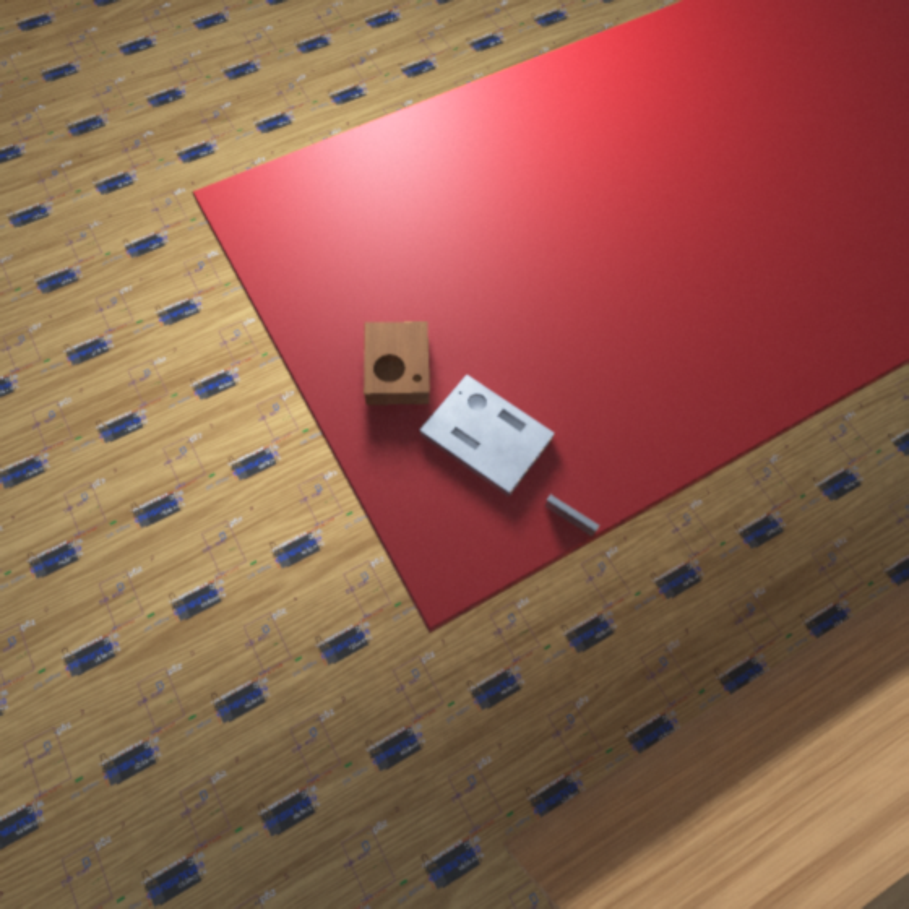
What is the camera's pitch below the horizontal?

67 degrees

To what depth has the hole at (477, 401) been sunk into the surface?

0.7 cm

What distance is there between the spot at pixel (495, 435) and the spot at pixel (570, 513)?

13.4 cm

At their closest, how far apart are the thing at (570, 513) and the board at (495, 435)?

4.2 cm

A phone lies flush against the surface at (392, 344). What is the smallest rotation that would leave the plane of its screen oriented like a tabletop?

0 degrees

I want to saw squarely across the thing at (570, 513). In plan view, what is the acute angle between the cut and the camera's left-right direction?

60 degrees

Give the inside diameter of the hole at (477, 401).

2.5 cm

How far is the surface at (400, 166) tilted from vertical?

90 degrees

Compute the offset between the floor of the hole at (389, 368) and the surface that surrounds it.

1.8 cm

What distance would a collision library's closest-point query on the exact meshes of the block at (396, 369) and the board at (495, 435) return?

1.8 cm

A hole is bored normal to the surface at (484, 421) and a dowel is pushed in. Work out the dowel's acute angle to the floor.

90 degrees

